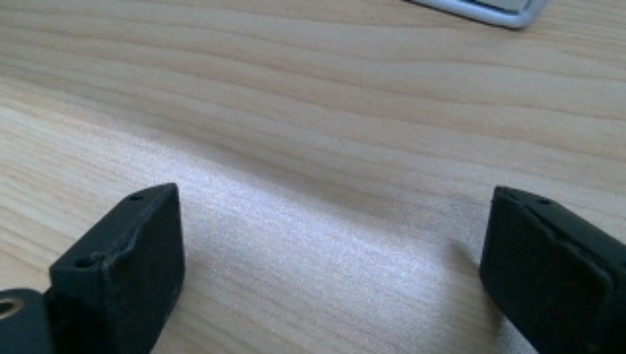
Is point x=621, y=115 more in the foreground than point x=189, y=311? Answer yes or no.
no
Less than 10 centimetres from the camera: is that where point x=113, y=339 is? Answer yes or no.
yes
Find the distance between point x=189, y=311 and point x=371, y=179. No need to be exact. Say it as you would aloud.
six centimetres
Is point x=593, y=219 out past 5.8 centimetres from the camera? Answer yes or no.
yes
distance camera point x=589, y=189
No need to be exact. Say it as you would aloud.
twelve centimetres
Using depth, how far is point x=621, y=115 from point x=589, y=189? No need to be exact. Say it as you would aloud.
three centimetres
